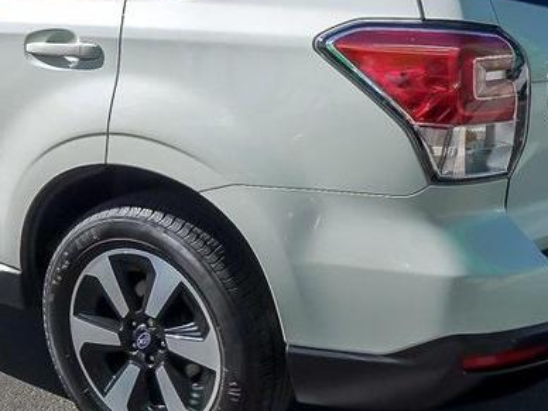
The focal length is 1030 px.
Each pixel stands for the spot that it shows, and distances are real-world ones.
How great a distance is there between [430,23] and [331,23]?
22 centimetres

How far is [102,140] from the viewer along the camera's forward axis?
270cm

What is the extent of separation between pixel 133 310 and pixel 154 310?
10 centimetres

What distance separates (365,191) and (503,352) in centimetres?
50

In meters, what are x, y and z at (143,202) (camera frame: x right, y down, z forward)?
(-0.35, -0.01, 2.75)

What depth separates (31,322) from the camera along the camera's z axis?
388 cm

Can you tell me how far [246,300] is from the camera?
2.62 metres

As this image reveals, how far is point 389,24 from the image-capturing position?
7.79 ft

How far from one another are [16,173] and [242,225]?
79 centimetres

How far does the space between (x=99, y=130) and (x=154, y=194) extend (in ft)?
0.74

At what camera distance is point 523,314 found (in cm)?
250

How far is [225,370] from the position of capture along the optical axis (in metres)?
2.68

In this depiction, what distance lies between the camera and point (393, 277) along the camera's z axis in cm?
243

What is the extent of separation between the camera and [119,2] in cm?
272

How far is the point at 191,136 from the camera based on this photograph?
2.56m

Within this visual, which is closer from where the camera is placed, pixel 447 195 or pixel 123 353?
pixel 447 195

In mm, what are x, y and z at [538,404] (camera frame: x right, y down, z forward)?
(834, 630, 3473)

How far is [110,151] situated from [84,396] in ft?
2.53

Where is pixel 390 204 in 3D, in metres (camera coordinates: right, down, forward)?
(0.26, -0.01, 2.41)

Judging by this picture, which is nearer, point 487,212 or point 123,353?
point 487,212
